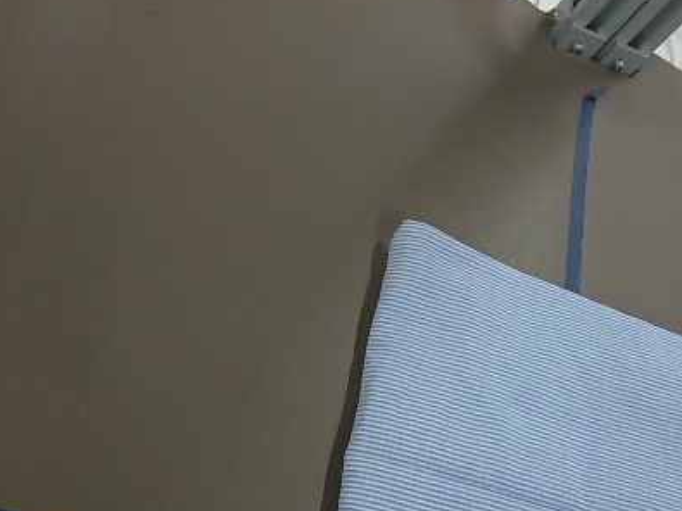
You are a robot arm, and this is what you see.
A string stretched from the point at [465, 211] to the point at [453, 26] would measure 5.3 inches.
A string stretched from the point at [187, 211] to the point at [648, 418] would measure 11.1 inches.
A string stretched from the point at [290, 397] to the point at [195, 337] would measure 2.2 inches.
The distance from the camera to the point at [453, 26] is 21.0 inches.
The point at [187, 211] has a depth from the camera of 16.5 inches.
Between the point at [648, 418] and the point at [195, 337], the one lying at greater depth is the point at [648, 418].
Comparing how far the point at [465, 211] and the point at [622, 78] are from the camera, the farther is the point at [622, 78].
